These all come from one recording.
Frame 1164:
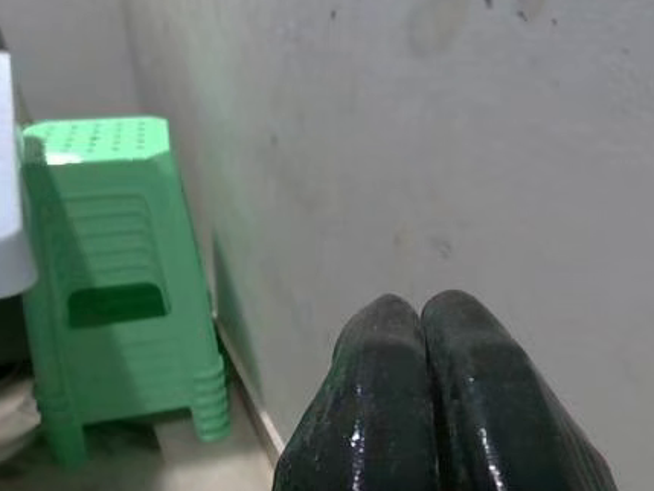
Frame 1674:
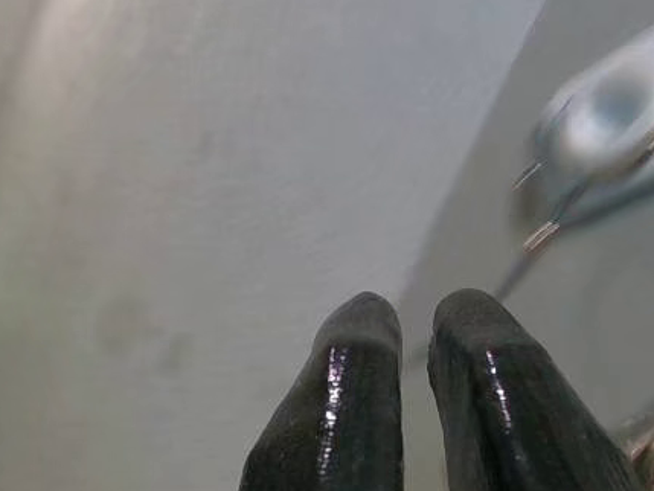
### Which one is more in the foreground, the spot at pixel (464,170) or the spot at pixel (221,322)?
The spot at pixel (464,170).

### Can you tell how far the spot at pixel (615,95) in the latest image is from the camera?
Roughly 17.1 centimetres.

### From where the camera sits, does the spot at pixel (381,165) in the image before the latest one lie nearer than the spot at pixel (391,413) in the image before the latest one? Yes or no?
No.

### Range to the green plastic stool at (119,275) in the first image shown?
Roughly 103.6 centimetres.

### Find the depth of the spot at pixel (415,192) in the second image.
Roughly 23.8 centimetres.

